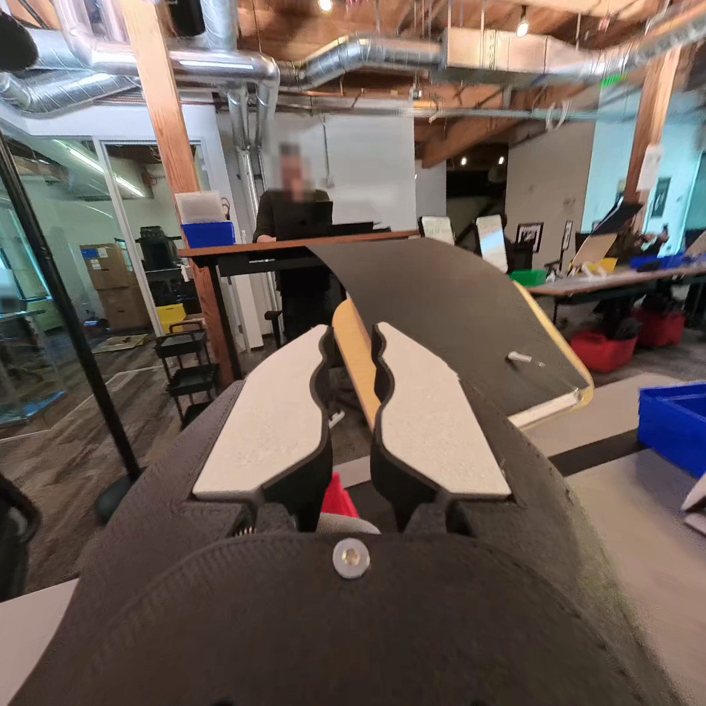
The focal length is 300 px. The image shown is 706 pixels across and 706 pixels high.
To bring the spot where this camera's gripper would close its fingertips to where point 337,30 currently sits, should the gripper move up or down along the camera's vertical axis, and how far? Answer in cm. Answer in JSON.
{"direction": "up", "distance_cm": 346.1}

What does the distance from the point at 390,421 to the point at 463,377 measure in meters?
0.321

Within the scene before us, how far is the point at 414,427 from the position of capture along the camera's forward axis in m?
0.077

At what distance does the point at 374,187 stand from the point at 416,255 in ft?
14.644

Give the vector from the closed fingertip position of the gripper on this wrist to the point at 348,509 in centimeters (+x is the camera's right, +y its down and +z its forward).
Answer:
(-0.5, 19.5, 20.6)

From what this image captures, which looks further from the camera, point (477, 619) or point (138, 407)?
point (138, 407)

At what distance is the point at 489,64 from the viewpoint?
9.135ft

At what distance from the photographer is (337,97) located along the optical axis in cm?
350.6

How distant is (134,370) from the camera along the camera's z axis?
143.79 inches

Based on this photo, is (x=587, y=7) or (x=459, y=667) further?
(x=587, y=7)

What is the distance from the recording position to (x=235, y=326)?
13.037ft

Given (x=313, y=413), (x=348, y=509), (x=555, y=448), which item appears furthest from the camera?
(x=555, y=448)

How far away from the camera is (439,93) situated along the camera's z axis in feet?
12.221

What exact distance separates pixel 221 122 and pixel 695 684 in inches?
179.63

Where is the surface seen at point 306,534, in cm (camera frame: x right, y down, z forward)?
(-0.8, 3.2, 5.2)

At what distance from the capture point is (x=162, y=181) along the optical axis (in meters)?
4.066

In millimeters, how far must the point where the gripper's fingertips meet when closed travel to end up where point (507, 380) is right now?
319

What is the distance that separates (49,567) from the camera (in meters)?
1.231

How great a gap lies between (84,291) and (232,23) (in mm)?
4633

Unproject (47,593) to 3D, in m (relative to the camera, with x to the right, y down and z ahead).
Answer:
(-0.453, 0.356, 0.439)

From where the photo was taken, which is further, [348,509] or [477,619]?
[348,509]

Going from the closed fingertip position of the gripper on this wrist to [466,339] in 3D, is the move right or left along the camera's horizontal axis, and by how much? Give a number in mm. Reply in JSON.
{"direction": "right", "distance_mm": 156}

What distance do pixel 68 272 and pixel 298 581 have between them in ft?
20.919

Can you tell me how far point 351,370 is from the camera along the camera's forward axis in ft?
1.147

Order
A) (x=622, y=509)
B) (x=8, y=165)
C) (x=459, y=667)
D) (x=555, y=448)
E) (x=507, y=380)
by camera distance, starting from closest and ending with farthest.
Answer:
(x=459, y=667) → (x=507, y=380) → (x=622, y=509) → (x=555, y=448) → (x=8, y=165)

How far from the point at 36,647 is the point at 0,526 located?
2.686 ft

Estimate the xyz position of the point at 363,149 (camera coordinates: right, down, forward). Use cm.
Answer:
(15.4, -288.1, 420.0)
